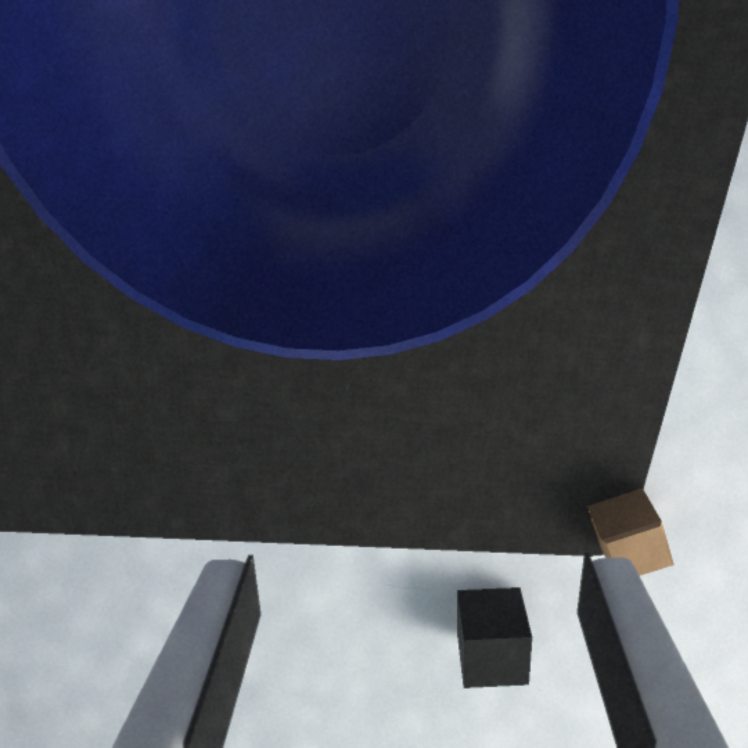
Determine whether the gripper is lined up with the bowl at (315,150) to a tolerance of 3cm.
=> no
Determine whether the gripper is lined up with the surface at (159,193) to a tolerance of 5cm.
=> no
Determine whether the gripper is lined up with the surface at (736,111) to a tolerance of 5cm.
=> no
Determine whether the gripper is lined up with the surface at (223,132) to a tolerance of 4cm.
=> no
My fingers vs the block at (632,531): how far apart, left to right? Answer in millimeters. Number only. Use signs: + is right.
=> 87
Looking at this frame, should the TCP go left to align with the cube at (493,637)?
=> no
